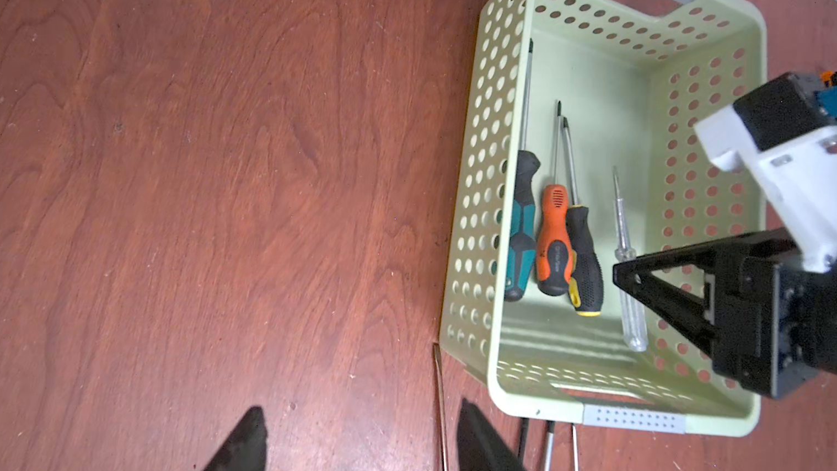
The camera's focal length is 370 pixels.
Would panning the wrist camera slightly left bring the pale green bin near <639, 74> nearer the image centre?
no

Moving the pale green bin near <639, 74> which way, right or left, would make it more off-centre in the picture?
right

